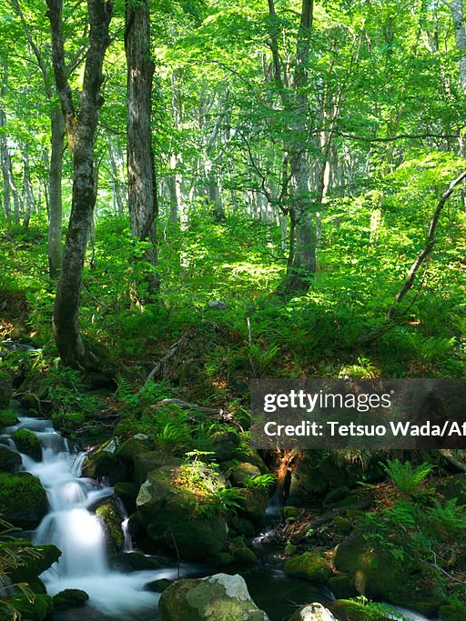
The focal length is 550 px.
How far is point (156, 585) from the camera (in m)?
6.34
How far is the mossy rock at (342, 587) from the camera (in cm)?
605.3
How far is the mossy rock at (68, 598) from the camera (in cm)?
598.4
